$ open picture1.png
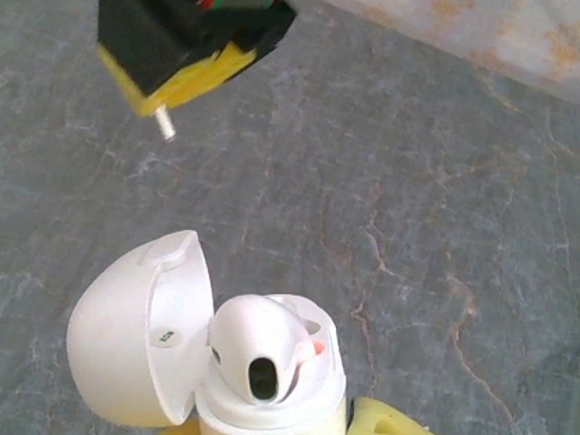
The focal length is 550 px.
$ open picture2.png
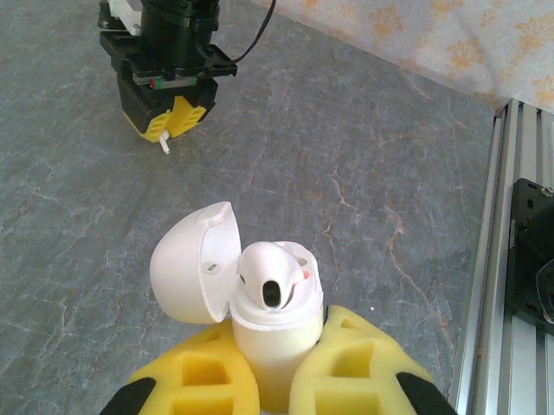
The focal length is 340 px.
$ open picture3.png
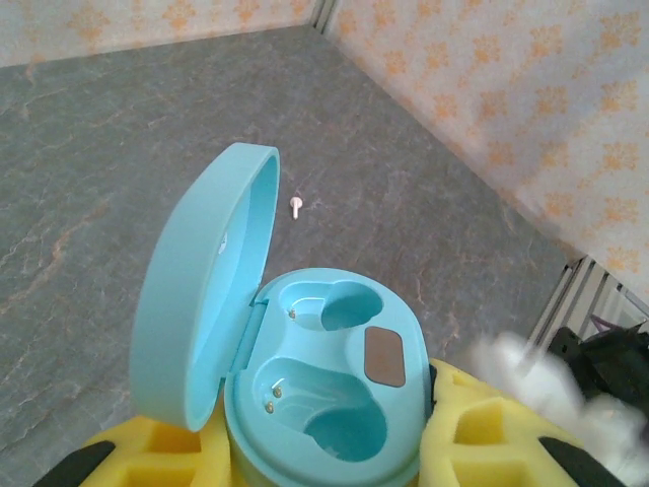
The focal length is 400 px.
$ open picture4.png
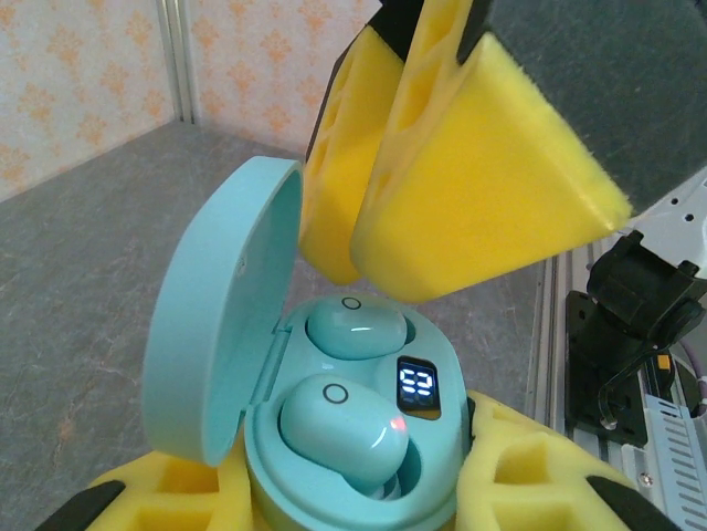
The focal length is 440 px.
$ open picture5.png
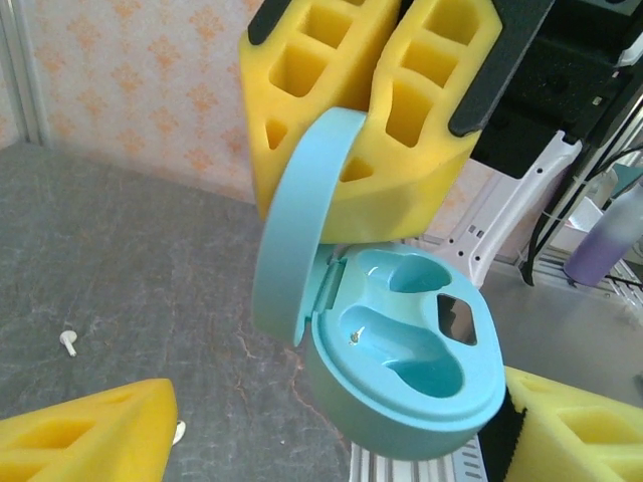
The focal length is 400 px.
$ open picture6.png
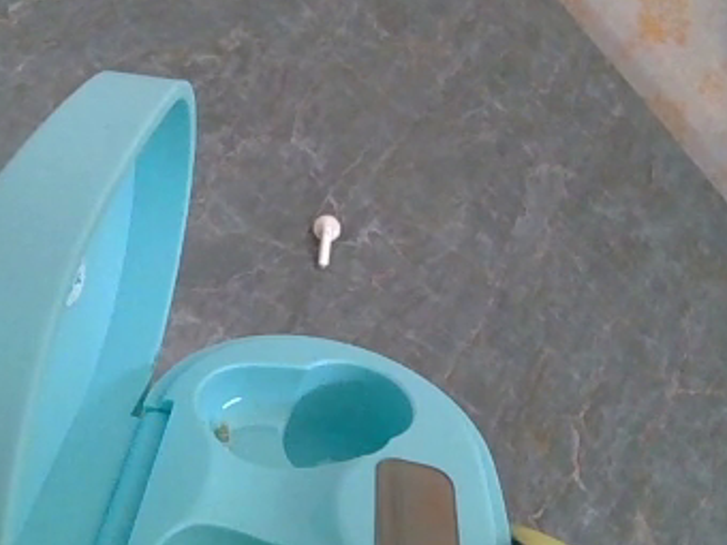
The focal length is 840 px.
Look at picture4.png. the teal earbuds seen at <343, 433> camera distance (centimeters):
6.5
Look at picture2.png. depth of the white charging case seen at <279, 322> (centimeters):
6.7
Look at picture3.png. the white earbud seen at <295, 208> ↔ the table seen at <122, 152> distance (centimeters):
22.5
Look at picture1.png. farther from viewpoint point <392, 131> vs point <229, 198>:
point <392, 131>
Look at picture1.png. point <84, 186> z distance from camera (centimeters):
38.5
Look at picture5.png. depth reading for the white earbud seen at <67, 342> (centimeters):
44.2
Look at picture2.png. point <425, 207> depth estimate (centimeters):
37.6
